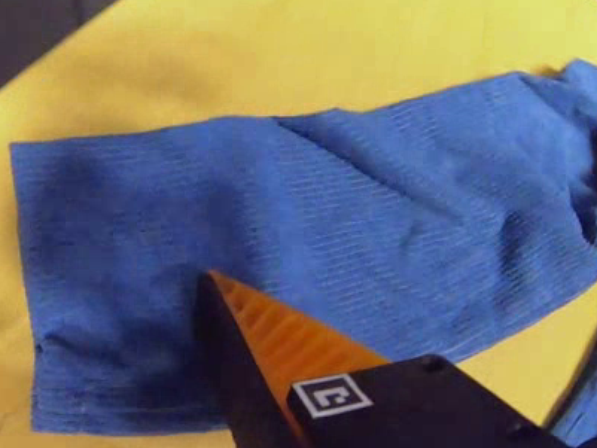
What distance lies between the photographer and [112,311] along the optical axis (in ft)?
0.45

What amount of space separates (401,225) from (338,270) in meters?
0.03

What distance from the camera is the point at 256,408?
0.10m

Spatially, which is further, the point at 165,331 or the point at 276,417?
the point at 165,331

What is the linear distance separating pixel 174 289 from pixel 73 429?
0.194 feet

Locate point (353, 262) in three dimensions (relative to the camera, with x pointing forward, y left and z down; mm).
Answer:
(170, -20, 16)

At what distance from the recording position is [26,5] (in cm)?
42.5

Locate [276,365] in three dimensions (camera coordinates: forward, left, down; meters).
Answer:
(0.105, 0.002, 0.036)

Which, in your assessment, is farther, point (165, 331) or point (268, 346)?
point (165, 331)

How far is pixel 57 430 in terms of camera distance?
118 millimetres

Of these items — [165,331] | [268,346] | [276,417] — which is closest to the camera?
[276,417]

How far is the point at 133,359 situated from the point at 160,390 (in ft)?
0.05

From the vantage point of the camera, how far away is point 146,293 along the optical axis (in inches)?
5.65

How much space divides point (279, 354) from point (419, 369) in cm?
3.3

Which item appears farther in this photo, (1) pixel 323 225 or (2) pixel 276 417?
(1) pixel 323 225

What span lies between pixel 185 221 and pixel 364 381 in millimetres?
91

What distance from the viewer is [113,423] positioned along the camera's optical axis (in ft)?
0.41

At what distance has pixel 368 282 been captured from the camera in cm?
16.8

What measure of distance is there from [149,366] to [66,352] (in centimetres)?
2.6

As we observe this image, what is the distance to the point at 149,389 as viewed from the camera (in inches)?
5.19

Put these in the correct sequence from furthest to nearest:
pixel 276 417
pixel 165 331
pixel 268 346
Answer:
pixel 165 331
pixel 268 346
pixel 276 417

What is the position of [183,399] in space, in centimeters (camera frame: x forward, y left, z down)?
(13.4, 2.8, 6.1)

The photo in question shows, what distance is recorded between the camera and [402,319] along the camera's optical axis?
164 mm
